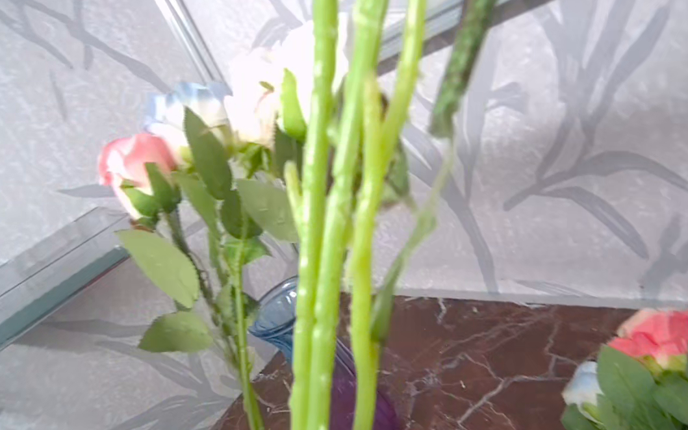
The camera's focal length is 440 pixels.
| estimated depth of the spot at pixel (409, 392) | 23.6 inches. |
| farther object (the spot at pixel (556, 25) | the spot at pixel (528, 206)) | The spot at pixel (528, 206). |
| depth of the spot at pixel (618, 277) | 23.8 inches. |
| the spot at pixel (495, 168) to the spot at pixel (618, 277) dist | 8.0 inches. |
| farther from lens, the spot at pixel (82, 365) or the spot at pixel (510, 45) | The spot at pixel (82, 365). |
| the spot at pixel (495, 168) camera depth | 24.8 inches. |
